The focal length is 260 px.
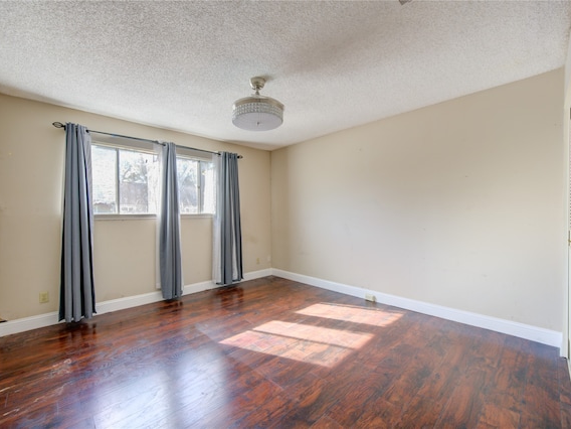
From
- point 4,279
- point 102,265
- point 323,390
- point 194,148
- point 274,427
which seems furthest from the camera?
point 194,148

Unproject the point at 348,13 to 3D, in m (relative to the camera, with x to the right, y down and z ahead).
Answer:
(0.38, -1.22, 1.63)

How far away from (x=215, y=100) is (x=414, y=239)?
2.81 meters

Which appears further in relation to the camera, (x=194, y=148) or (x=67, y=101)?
(x=194, y=148)

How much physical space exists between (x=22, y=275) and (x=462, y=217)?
4.67m

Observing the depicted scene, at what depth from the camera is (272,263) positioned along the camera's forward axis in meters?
5.12

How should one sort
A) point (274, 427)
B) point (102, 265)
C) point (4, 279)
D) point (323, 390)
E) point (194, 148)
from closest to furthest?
1. point (274, 427)
2. point (323, 390)
3. point (4, 279)
4. point (102, 265)
5. point (194, 148)

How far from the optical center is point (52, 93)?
2.52 metres

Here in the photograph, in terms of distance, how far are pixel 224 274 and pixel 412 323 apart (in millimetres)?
2711

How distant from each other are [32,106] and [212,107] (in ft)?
6.18

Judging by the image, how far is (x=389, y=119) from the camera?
11.4 ft

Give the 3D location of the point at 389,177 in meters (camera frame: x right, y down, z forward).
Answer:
(1.34, -0.48, 3.48)

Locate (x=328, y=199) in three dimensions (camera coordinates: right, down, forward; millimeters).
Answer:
(666, -231, 4208)

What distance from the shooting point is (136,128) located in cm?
342

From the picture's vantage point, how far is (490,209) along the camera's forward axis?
9.07ft

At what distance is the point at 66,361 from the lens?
209 centimetres

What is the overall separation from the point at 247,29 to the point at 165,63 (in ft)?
2.66

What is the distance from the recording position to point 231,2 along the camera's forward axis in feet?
4.95

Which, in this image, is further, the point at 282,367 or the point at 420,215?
the point at 420,215

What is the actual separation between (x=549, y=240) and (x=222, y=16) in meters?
3.22

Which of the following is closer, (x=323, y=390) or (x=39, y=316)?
(x=323, y=390)

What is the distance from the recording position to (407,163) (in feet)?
10.9

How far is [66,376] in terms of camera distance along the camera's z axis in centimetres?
190
